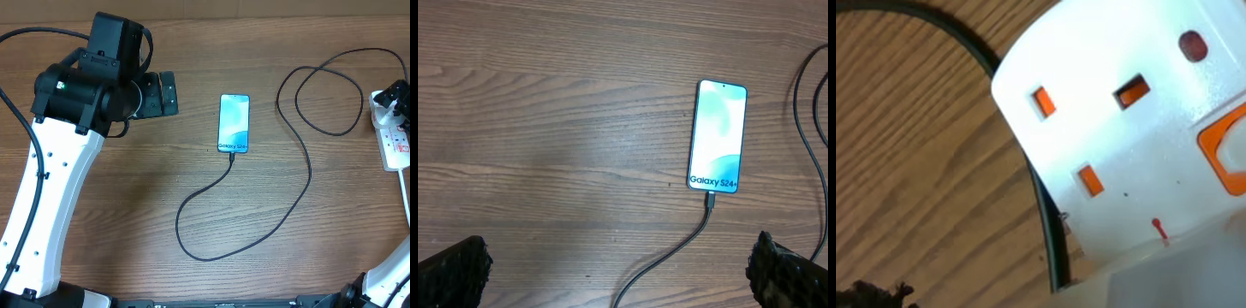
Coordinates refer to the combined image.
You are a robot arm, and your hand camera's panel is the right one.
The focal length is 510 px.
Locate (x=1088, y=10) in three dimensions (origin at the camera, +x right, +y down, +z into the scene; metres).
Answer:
(0.010, -0.032, 0.111)

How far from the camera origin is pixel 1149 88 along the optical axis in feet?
0.349

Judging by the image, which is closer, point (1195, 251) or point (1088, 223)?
point (1195, 251)

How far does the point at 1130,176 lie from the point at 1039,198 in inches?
2.22

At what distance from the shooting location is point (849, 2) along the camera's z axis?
7.96 inches

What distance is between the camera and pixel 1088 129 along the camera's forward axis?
0.387 ft

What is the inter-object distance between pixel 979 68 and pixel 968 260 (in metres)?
0.069

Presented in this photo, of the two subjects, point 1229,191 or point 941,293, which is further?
point 941,293

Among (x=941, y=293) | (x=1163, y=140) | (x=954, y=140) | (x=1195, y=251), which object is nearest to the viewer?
(x=1195, y=251)

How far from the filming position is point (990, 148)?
17.6cm

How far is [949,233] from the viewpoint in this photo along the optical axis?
19.7 centimetres

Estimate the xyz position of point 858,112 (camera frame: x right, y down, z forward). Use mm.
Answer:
(-68, -16, 215)

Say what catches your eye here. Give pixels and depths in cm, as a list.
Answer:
- small white rectangular power strip [1172, 115]: 10.4 cm

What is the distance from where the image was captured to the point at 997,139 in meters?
0.173

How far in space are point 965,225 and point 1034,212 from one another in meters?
0.033

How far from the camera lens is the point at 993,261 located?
18.6cm

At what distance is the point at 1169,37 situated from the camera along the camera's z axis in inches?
3.99

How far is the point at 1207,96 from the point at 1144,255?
3.4cm
